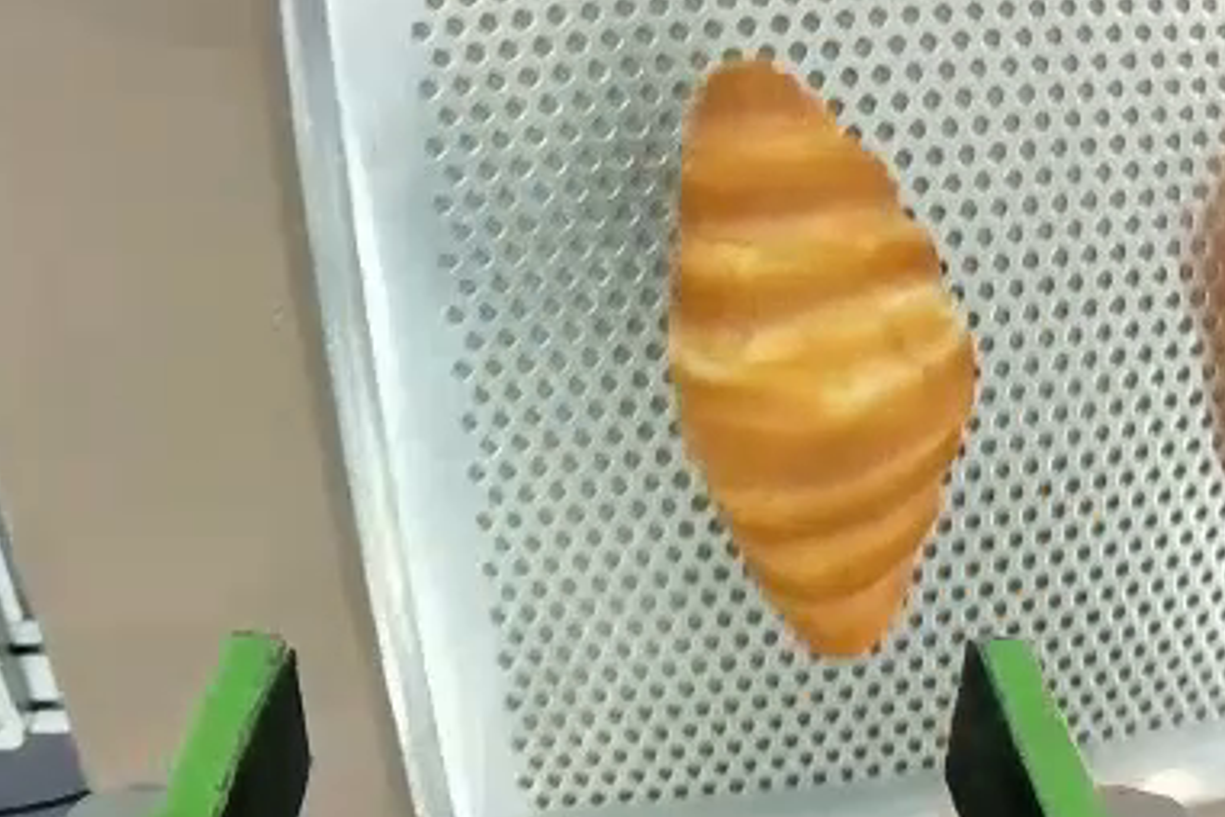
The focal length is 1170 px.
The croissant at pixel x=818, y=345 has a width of seven centimetres.
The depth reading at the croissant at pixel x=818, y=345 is twenty-four centimetres.
